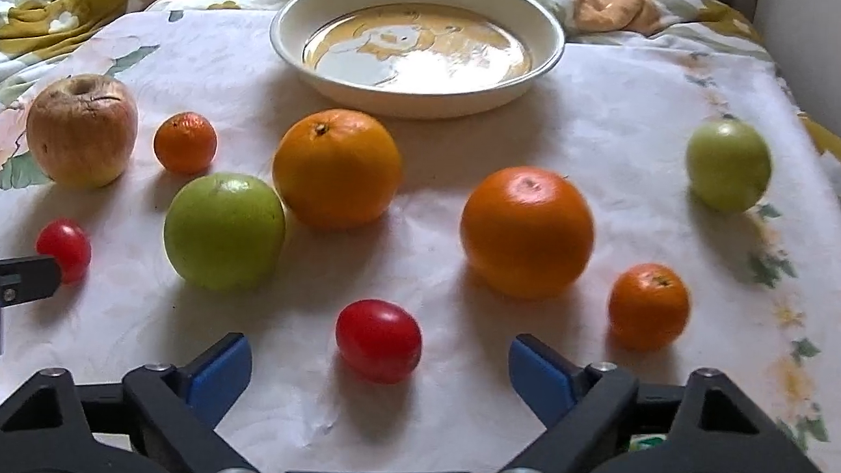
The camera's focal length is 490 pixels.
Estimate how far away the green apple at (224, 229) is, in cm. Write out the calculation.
Real span ≈ 4.7 cm
Edges: (224, 173), (224, 289)
Span in the image = 289 - 173 = 116 px
Depth = focal length * real span / span in the image = 490 * 4.7 / 116 = 19.9 cm
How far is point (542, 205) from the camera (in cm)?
17.8
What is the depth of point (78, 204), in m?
0.247
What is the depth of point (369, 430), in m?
0.165
